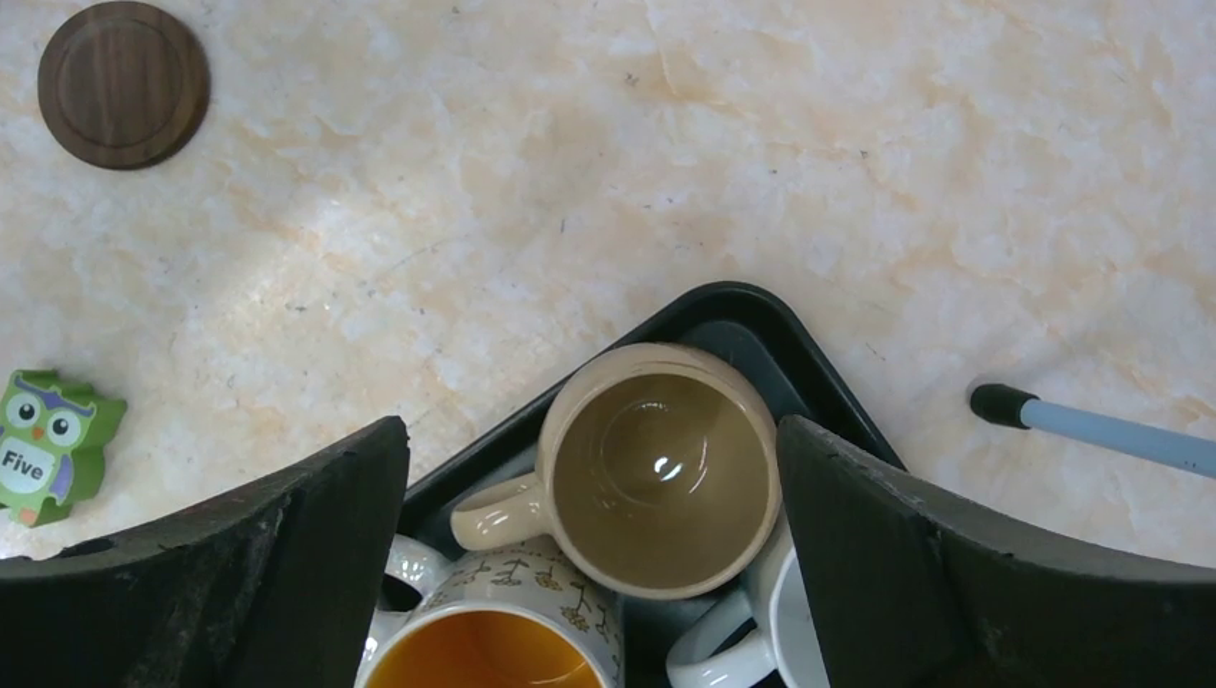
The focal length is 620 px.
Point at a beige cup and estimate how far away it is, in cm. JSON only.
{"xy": [651, 488], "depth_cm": 30.2}
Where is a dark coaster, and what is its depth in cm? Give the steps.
Position in the image: (124, 82)
Endpoints: (39, 85), (208, 85)
Size in pixels = 208 − 39 = 169 px
True size ≈ 9.1 cm
Distance from the camera = focal length × true size / size in pixels = 620 × 9.1 / 169 = 33.4 cm
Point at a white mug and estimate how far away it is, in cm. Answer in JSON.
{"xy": [779, 645], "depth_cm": 22.0}
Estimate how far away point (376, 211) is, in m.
0.32
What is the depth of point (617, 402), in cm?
29.3
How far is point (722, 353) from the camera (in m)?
0.31
